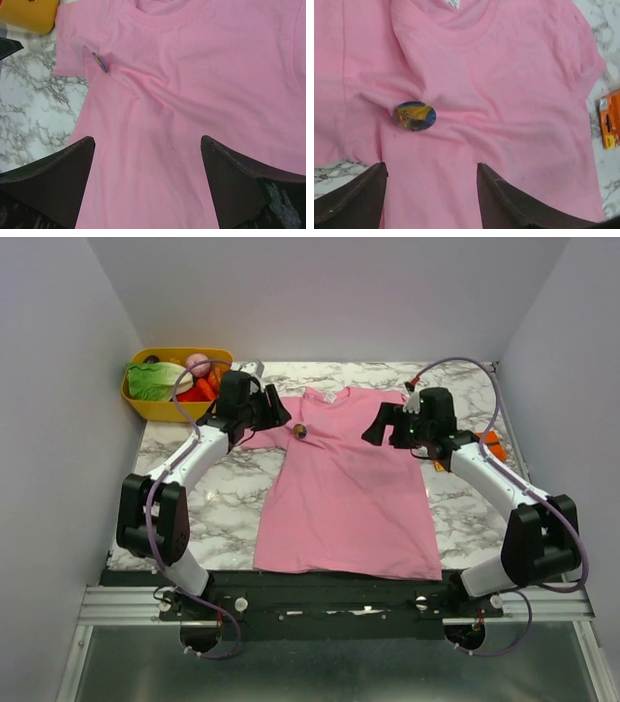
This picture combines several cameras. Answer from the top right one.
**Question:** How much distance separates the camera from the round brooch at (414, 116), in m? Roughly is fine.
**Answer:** 0.27 meters

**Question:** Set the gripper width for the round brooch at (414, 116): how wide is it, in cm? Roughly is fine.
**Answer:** 4 centimeters

